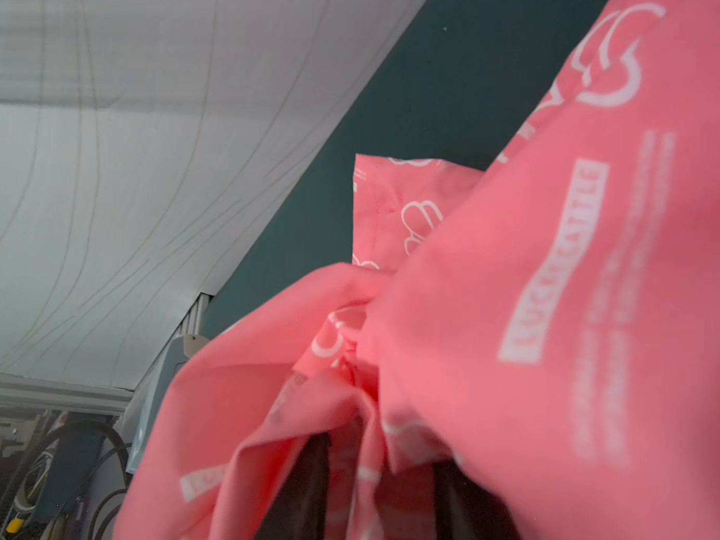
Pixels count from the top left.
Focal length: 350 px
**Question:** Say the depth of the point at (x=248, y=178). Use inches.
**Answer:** About 15.8 inches

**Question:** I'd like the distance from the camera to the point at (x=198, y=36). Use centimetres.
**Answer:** About 30.1 centimetres

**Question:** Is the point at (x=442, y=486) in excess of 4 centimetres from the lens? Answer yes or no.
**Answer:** Yes

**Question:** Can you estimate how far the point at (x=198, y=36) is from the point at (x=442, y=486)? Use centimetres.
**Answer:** About 36.0 centimetres

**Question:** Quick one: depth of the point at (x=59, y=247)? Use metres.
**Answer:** About 0.419 metres

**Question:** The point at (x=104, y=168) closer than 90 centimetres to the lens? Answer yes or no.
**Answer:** Yes

